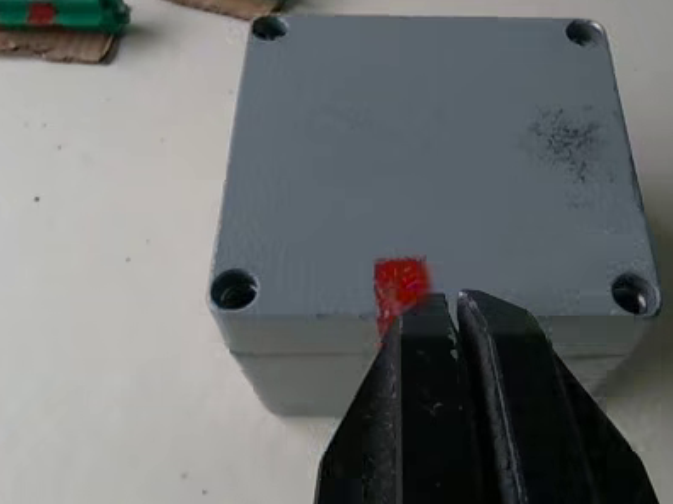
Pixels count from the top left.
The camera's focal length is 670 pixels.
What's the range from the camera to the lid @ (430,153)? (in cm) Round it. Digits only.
12
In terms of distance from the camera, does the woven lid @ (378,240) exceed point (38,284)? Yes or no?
Not found
